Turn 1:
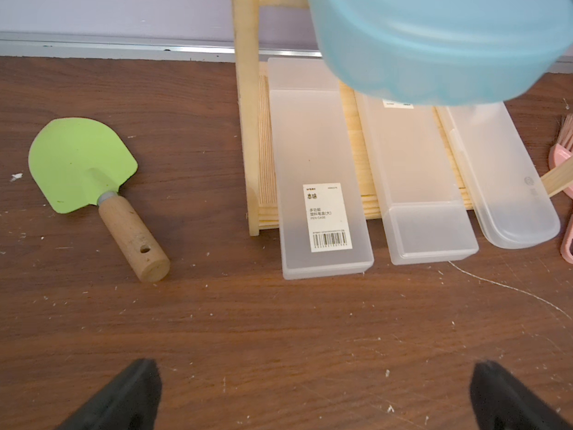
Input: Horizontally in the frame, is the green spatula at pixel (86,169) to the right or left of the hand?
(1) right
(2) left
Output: 2
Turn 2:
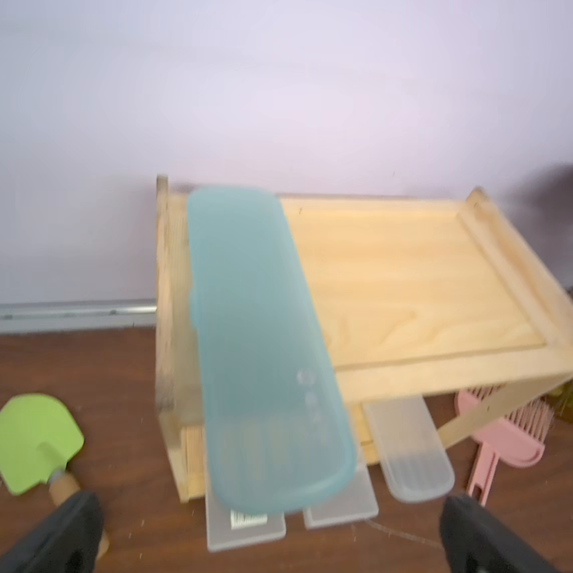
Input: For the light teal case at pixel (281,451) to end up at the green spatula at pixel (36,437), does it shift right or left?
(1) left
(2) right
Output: 1
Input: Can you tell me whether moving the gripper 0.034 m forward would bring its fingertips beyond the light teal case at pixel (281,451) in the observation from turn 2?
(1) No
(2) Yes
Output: 1
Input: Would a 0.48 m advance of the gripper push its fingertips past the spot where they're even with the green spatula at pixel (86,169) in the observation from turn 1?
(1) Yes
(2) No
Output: 1
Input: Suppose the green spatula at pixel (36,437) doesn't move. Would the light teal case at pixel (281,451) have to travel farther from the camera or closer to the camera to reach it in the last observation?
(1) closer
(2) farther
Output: 2
